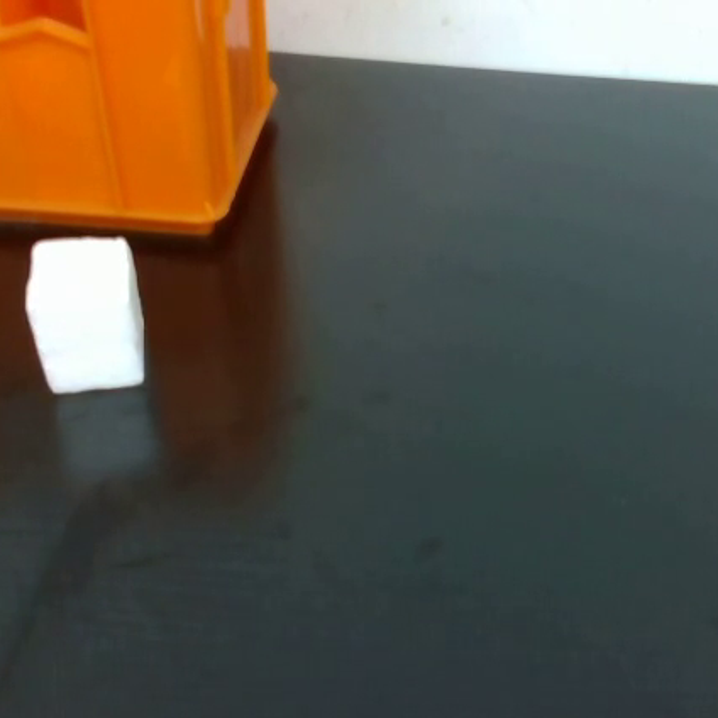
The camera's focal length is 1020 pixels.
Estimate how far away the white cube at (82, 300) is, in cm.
31.7
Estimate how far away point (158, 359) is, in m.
0.34
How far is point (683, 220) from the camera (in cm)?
44.3
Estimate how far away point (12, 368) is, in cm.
32.5
